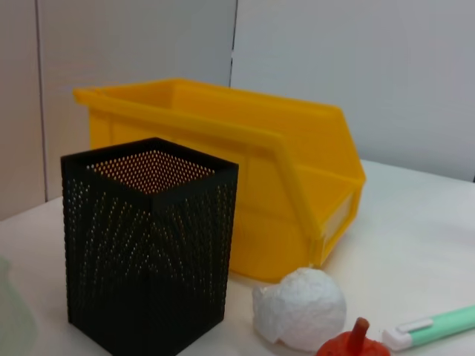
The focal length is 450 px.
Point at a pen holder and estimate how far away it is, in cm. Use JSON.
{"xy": [149, 245], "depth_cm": 22.0}
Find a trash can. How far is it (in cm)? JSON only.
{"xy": [245, 170], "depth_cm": 32.1}
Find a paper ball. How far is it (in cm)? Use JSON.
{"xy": [300, 307], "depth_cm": 26.7}
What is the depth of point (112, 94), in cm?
38.9
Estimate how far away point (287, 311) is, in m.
0.270
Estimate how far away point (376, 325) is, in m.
0.312
